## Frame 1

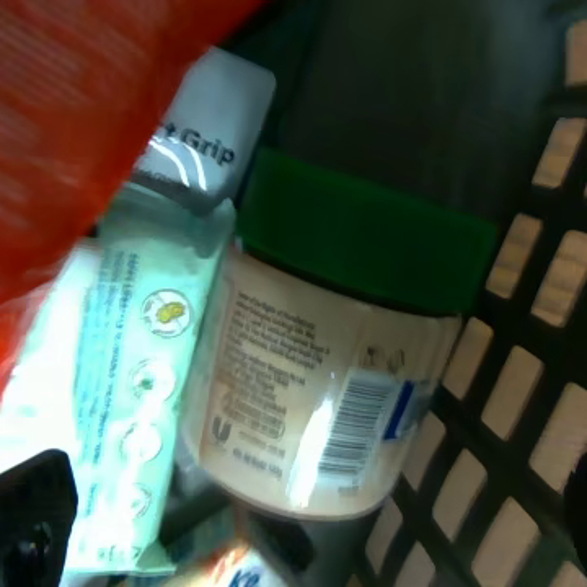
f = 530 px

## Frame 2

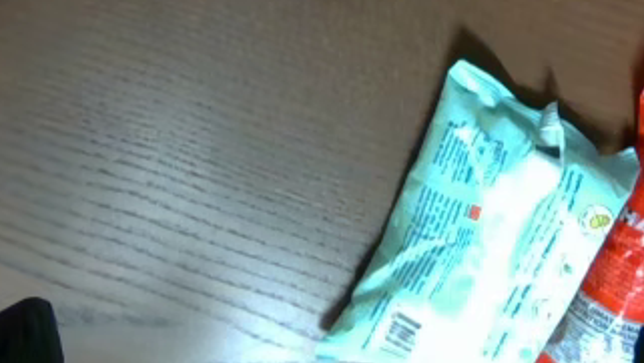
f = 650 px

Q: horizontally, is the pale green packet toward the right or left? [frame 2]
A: right
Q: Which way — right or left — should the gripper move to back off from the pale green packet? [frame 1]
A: right
